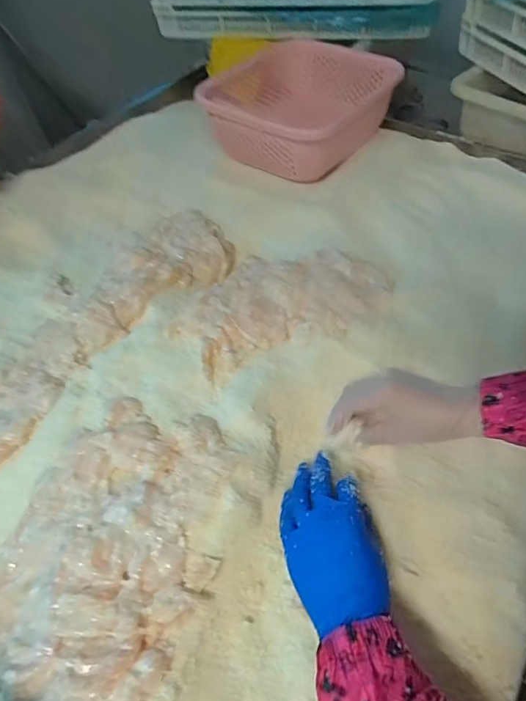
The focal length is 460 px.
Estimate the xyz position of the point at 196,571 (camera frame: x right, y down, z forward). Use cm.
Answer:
(-5.2, 18.3, 38.4)

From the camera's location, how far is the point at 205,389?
488 mm

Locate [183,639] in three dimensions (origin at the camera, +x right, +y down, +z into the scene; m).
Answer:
(-0.061, 0.230, 0.370)

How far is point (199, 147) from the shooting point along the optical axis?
2.683 feet

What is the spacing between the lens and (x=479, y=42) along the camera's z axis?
82.0 cm

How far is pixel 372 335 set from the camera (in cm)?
53.0

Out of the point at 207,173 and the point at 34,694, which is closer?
the point at 34,694

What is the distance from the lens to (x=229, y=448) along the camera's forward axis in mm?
435

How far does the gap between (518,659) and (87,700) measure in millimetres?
325

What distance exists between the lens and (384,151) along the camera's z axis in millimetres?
783

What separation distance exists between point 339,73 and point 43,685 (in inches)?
39.41

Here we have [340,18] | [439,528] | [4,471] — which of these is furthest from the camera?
[340,18]

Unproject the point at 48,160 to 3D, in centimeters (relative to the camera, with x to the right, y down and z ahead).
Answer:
(-39.7, -35.8, 91.7)

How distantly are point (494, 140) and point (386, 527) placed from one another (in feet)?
2.472

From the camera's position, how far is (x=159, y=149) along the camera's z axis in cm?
81.8

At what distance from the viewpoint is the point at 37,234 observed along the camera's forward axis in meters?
0.747

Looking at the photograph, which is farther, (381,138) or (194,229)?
(381,138)

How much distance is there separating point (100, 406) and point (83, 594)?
172 mm

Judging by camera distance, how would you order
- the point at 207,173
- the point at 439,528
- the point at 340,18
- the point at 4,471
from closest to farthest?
the point at 439,528 → the point at 4,471 → the point at 207,173 → the point at 340,18

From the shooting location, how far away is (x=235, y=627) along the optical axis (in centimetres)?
38.1

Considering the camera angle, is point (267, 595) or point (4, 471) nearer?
point (267, 595)

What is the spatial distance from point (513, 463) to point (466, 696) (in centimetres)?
20.9

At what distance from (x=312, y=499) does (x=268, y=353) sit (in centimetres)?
18.2
